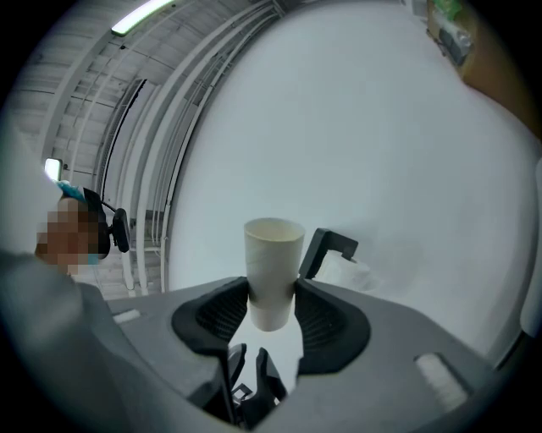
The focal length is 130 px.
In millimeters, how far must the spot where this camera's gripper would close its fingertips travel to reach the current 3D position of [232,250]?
523

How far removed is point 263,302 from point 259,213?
41.9 cm

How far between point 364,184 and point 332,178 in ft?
0.315

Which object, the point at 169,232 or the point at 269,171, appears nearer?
the point at 269,171

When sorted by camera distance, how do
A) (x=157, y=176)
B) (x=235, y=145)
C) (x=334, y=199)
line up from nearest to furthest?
(x=334, y=199) → (x=235, y=145) → (x=157, y=176)

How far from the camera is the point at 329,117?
0.374 meters

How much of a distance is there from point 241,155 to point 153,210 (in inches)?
51.51

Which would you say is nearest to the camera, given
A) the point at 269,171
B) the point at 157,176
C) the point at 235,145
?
the point at 269,171

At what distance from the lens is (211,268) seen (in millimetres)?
688

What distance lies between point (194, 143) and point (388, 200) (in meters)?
1.620

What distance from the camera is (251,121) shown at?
618 millimetres

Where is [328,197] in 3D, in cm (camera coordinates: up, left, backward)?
(5.2, -16.8, -36.3)

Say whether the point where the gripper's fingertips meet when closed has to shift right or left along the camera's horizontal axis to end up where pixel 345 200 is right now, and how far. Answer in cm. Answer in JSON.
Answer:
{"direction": "right", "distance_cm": 21.7}

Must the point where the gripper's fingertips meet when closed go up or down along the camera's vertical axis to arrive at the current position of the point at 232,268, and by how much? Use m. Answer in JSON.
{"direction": "down", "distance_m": 0.206}

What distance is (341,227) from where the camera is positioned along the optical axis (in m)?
0.331

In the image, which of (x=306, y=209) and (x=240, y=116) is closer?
(x=306, y=209)

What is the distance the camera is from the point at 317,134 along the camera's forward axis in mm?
398

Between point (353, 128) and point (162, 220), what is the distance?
1.843 m

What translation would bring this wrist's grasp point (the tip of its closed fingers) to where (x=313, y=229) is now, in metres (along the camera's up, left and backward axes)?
(0.008, -0.135, -0.271)

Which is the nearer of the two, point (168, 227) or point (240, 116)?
point (240, 116)

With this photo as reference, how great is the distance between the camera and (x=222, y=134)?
79.7 centimetres

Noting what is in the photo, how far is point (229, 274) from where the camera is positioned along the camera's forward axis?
58.1 cm

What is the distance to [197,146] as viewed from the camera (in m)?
1.064

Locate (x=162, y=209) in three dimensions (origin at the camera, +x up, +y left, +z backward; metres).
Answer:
(0.064, 1.269, -1.212)

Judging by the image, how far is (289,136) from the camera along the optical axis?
0.465 m

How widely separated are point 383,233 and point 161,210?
1831mm

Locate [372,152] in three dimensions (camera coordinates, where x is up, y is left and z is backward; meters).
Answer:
(0.180, -0.290, -0.292)
